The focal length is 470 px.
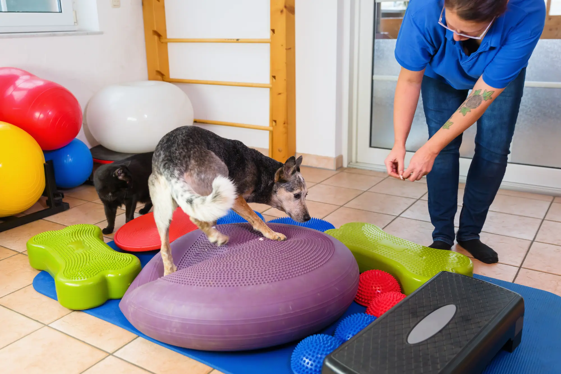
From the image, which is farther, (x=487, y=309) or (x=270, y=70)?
(x=270, y=70)

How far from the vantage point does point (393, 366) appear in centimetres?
121

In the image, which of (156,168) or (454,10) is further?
(156,168)

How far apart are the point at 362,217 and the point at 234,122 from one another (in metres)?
1.77

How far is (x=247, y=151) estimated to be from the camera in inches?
84.6

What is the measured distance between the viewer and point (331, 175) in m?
3.76

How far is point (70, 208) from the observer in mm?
3102

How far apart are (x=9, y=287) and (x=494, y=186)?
225 centimetres

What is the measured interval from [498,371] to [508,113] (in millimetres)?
1098

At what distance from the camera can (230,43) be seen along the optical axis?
403cm

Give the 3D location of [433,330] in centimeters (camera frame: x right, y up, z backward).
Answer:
(44, -42, -136)

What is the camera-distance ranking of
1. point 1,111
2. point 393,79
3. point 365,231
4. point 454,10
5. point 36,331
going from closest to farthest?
point 454,10 → point 36,331 → point 365,231 → point 1,111 → point 393,79

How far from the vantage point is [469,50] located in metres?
1.76

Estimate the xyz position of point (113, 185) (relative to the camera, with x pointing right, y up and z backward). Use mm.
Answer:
(-910, 8, -2562)

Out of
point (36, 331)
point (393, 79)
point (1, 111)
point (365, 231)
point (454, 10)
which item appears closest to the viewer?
point (454, 10)

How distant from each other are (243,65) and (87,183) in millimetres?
1591

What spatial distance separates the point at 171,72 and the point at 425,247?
124 inches

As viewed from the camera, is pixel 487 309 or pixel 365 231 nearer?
pixel 487 309

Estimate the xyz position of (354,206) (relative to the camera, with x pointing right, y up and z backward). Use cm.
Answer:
(49, -13, -307)

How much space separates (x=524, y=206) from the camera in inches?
118

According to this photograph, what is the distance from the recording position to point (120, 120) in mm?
3426

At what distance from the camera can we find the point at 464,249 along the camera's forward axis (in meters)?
2.38

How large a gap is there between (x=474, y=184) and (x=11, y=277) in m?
2.22
